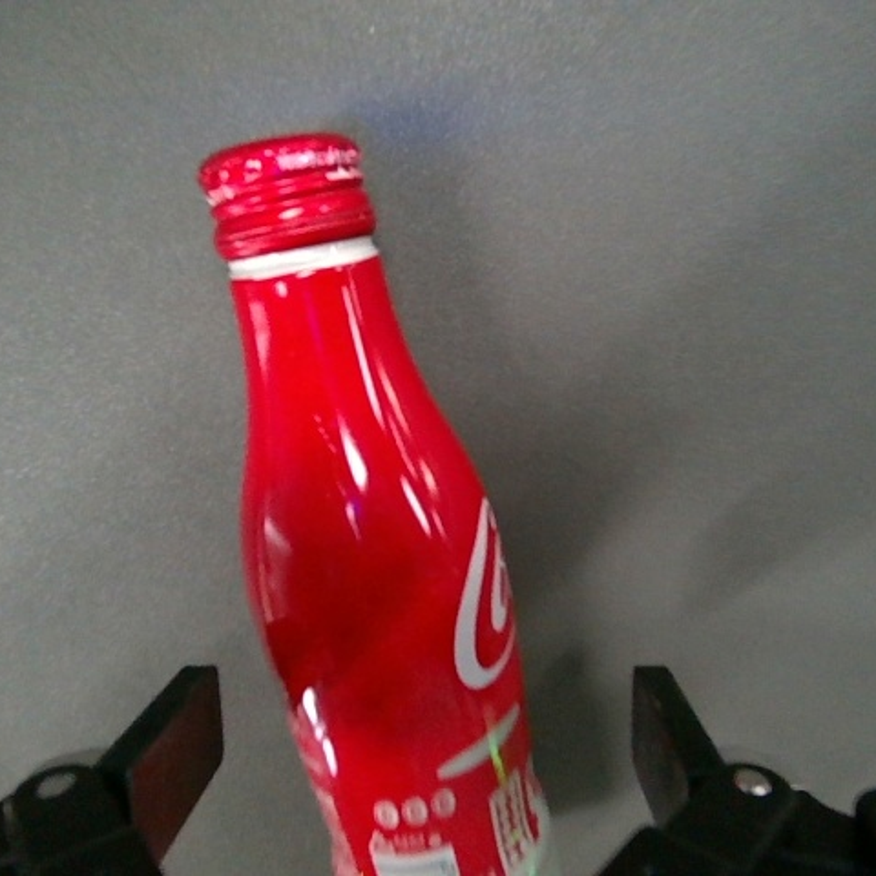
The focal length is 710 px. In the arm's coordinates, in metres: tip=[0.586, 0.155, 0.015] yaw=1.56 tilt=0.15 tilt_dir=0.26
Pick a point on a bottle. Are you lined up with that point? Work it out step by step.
Bottle: at (364, 584)
Going straight down, the gripper lands at: (418, 680)
Error right in the picture ≈ -0.008 m
Error up in the picture ≈ 0.033 m
Picture right, in the arm's axes = (cos(yaw), sin(yaw)) = (cos(1.56), sin(1.56)) = (0.011, 1.000)
Picture up, in the arm's axes = (-sin(yaw), cos(yaw)) = (-1.000, 0.011)
Move = error right × picture right + error up × picture up = -0.008 × (0.011, 1.000) + 0.033 × (-1.000, 0.011) = (-0.033, -0.008) m
Goal = tip + move = (0.586, 0.155) + (-0.033, -0.008) = (0.553, 0.147) m
Distance to move = √((-0.033)² + (-0.008)²) = 0.034 m
Lined up (within 0.02 m)? 0.034 ≥ 0.02, so no
